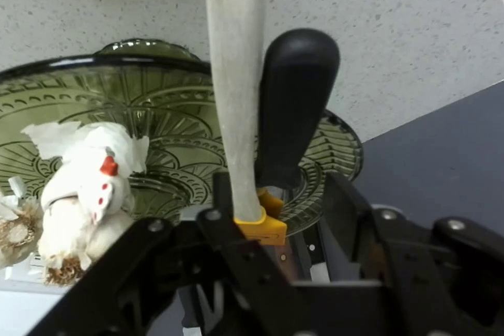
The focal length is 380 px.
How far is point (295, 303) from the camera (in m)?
0.077
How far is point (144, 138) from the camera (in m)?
0.211
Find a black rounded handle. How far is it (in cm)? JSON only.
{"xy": [300, 65], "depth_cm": 13.9}
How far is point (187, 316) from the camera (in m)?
0.560
